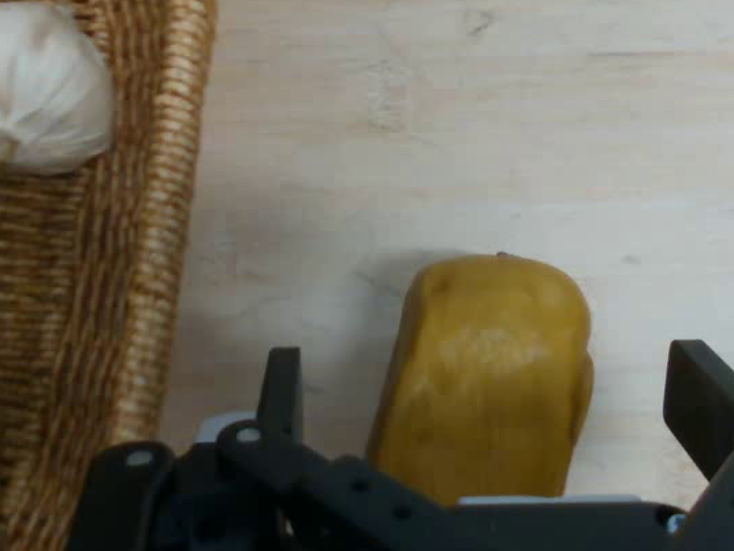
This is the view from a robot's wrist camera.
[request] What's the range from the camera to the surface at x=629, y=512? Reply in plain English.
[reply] Along the camera's viewing axis, the surface at x=629, y=512 is 0.115 metres out.
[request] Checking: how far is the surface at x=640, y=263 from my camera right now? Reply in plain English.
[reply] The distance between the camera and the surface at x=640, y=263 comes out to 0.257 metres.
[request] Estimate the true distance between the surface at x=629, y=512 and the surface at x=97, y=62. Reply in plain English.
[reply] As the crow flies, the surface at x=629, y=512 to the surface at x=97, y=62 is 0.180 metres.
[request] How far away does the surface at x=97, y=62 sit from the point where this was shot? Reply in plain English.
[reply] The picture puts the surface at x=97, y=62 at a depth of 0.226 metres.
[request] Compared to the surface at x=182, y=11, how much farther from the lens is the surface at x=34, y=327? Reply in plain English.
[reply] Subtracting the depth of the surface at x=182, y=11 from that of the surface at x=34, y=327 gives 0.057 metres.
